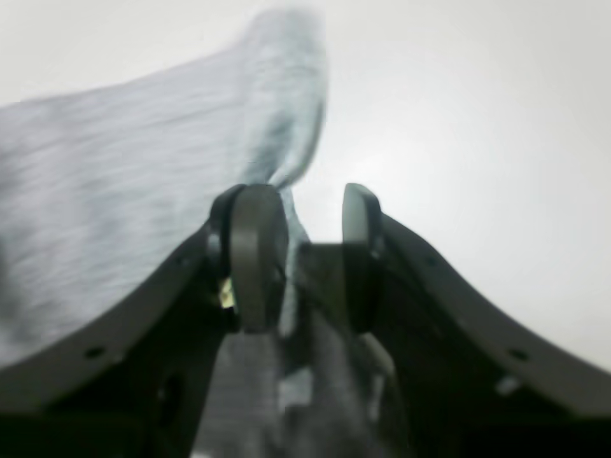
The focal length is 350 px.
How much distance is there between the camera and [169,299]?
71 mm

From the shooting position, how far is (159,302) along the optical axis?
7.0 cm

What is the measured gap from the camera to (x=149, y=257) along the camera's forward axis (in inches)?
5.39

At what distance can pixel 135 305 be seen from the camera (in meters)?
0.070

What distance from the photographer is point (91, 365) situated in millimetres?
53

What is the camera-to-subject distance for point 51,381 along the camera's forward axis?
49 millimetres
